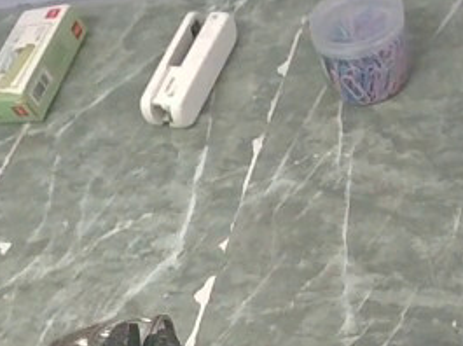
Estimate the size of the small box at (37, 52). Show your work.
True size ≈ 11.7 cm
Edge pixels: (1, 120), (63, 6)
Size in pixels = √((63 - 1)² + (120 - 6)²) = 130 px
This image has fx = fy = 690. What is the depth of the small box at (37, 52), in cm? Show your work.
Depth = focal length · true size / size in pixels = 690 · 11.7 / 130 = 62.1 cm
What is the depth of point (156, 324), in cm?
43.7
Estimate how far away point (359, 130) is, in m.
0.460
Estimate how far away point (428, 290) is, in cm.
38.2
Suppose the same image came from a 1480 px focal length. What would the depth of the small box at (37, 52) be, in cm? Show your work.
Depth = focal length · true size / size in pixels = 1480 · 11.7 / 130 = 133.2 cm
